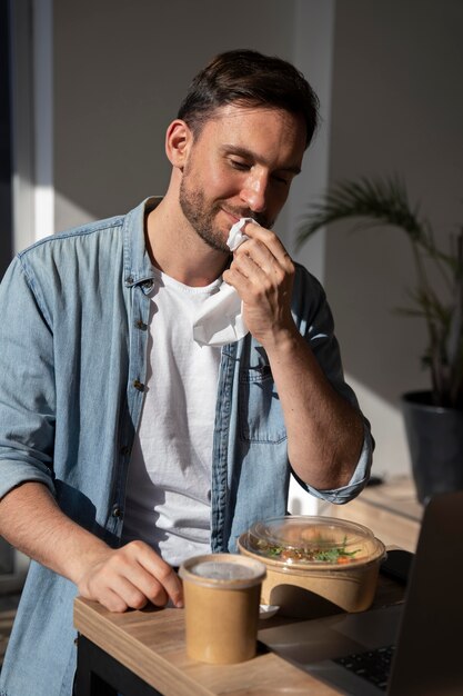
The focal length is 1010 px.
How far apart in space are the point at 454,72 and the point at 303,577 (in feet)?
11.9

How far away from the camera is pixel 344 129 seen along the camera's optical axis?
13.6 ft

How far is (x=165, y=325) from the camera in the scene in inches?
69.7

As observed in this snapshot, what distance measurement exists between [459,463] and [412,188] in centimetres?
123

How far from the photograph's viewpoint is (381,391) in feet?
14.6

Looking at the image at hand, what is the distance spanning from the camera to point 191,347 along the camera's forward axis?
179 centimetres

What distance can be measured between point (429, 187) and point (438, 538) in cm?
362

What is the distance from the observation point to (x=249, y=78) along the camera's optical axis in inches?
67.1

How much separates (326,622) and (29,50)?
286cm

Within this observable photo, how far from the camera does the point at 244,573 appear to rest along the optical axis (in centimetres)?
114

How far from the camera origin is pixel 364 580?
50.4 inches

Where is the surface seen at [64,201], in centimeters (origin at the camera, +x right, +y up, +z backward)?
(-59, 51, -355)

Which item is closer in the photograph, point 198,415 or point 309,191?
point 198,415

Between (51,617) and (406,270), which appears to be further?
(406,270)

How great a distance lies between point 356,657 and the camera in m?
1.15

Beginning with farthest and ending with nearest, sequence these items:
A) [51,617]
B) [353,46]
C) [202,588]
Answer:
[353,46] → [51,617] → [202,588]

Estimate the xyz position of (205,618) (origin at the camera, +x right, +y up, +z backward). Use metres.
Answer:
(-0.03, -0.30, -1.11)

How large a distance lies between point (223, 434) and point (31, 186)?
7.13 feet

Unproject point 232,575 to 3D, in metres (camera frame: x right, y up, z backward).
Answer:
(0.00, -0.25, -1.13)

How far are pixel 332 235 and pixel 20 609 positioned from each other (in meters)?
2.81

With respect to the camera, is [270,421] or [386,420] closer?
[270,421]

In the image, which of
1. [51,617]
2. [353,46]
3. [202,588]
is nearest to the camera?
[202,588]

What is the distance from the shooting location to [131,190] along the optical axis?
3.69 metres
